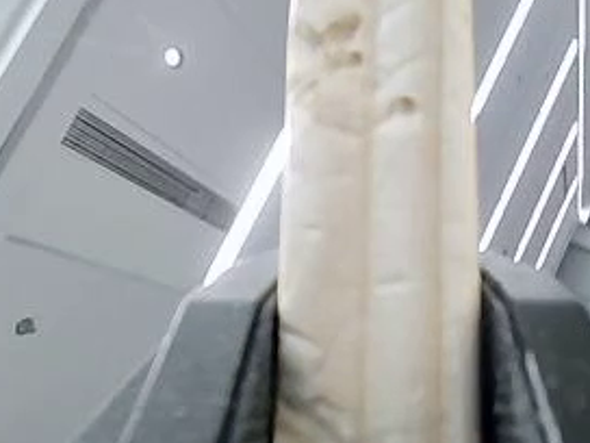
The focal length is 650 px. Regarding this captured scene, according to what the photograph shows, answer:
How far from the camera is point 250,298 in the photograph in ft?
0.254

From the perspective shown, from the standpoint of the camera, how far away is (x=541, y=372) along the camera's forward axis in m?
0.061

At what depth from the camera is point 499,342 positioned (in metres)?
0.070

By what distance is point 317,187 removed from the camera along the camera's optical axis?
3.11 inches

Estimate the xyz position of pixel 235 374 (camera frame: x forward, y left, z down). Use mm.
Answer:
(66, 6, 15)

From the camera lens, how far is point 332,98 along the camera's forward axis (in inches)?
3.24

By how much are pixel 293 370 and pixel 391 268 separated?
0.016m

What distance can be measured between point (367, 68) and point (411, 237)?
0.023 meters

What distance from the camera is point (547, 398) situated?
59 mm

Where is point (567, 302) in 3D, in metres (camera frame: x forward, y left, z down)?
(0.071, -0.031, 0.009)

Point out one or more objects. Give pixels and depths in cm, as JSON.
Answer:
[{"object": "pale wooden bar", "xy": [380, 40], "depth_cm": 8.3}]

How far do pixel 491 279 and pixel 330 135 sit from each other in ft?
0.087

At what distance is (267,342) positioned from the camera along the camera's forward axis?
0.074 metres

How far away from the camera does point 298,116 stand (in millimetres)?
83

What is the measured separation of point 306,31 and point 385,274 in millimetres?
34
